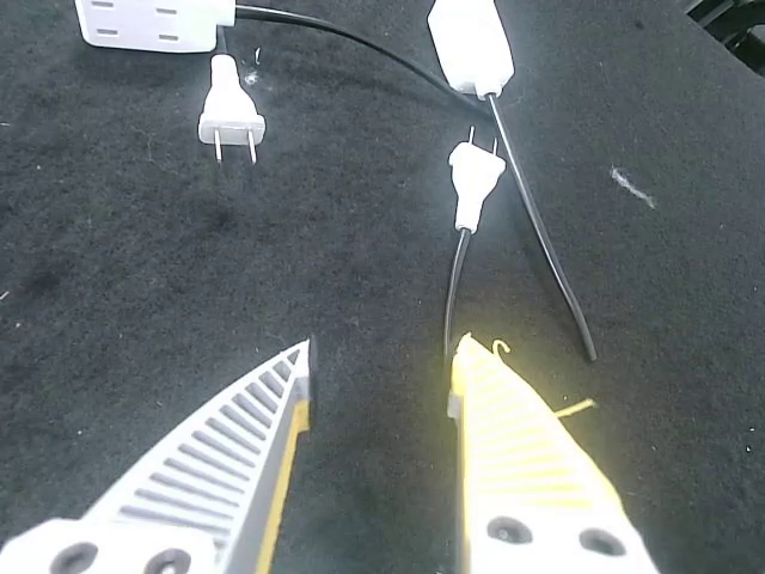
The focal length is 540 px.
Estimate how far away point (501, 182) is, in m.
0.246
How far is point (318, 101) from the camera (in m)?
0.231
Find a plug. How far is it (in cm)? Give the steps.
Position in the image: (230, 120)
Edge pixels: (205, 104), (262, 116)
Size in the image = sqrt((262 - 205)^2 + (116 - 104)^2) = 58 px
True size ≈ 2.1 cm
Depth = focal length * true size / size in the image = 540 * 2.1 / 58 = 19.6 cm
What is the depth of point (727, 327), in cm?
26.0
